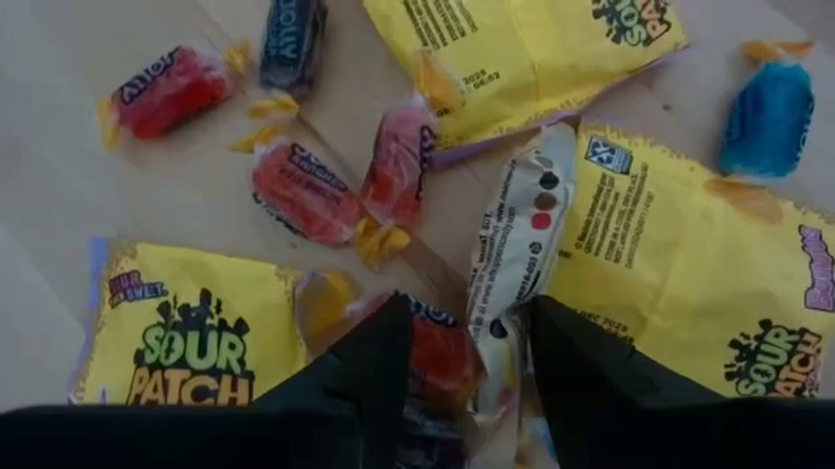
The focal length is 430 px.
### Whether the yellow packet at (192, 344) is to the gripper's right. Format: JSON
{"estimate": false}

